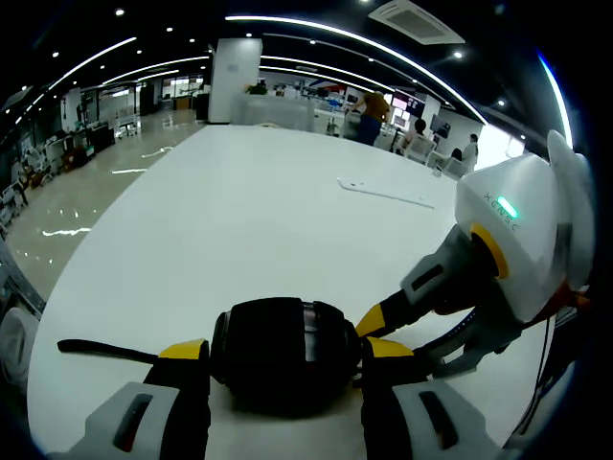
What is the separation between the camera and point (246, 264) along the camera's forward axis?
21.7 centimetres

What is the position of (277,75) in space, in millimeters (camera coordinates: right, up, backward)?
(-502, 4991, -4533)

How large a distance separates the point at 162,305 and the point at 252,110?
99.2 cm

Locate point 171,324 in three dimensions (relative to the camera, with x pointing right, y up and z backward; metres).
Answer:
(-0.109, -0.073, -0.148)

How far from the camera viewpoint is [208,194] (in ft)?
1.023

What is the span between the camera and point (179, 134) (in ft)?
11.133

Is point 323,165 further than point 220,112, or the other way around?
point 220,112

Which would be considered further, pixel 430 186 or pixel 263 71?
pixel 263 71

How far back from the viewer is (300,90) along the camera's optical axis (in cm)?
469.1

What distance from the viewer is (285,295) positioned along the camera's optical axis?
0.643ft

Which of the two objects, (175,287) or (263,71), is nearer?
(175,287)

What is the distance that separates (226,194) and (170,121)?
584.1 centimetres

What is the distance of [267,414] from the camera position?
11.0 cm

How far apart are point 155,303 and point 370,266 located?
0.249 metres

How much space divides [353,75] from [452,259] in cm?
715.5

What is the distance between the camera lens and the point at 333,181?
431 mm

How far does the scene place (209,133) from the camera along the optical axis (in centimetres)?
63.3

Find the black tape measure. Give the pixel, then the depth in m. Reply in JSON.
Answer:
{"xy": [285, 354], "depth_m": 0.073}
